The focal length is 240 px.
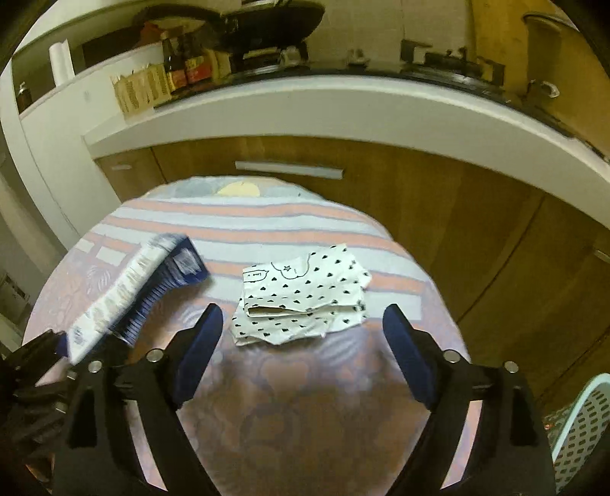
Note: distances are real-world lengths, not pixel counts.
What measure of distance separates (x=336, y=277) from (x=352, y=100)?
149 mm

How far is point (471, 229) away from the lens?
0.721ft

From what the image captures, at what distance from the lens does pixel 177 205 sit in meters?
0.26

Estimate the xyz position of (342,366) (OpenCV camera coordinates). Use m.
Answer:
(0.022, 0.069, 0.125)

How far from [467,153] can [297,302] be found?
0.19m

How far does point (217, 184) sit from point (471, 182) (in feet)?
0.95

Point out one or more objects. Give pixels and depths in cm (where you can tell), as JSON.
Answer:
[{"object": "white perforated basket", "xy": [583, 427]}, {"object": "crumpled white paper bag", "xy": [305, 293], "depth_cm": 14.6}]

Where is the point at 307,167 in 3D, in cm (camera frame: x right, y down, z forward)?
(0.3, -9.0, 25.0)

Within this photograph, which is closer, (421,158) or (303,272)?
(303,272)

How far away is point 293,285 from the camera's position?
15.5 cm

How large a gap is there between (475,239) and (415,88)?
0.18 meters

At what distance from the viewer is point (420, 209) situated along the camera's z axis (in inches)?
9.28

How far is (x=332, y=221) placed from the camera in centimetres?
19.9

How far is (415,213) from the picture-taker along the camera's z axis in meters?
0.24

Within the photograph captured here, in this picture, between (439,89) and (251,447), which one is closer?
(251,447)

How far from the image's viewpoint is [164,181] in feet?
1.32

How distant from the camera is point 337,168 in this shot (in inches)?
9.50

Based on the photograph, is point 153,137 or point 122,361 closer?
point 122,361
